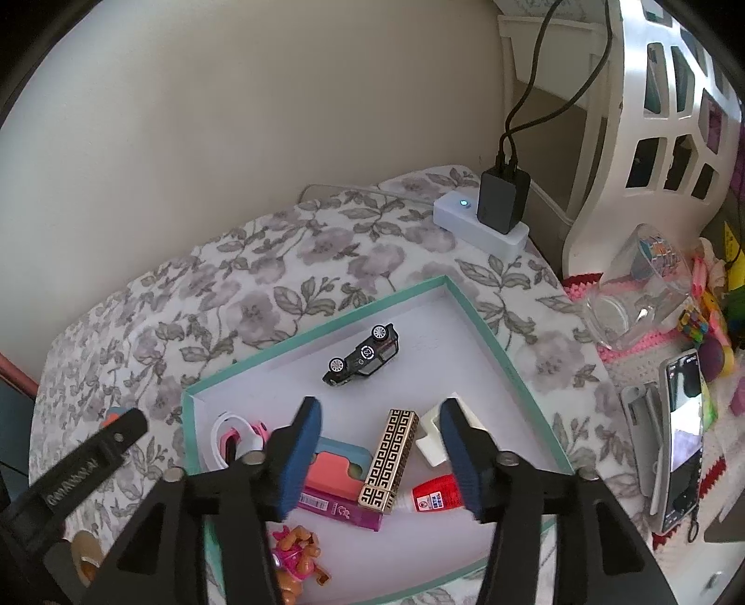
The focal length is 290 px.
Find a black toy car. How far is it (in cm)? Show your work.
Position in the image: (378, 347)
Edge pixels: (328, 384), (396, 332)
Span in pixels = sqrt((396 - 328)^2 + (384 - 332)^2) = 86 px
Actual span: about 7.1 cm
Depth = focal length * actual span / span in pixels = 290 * 7.1 / 86 = 23.9 cm
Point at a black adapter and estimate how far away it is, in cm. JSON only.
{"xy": [503, 194], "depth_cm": 24.1}
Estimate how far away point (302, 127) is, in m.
0.35
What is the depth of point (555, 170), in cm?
34.3
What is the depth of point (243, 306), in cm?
32.1
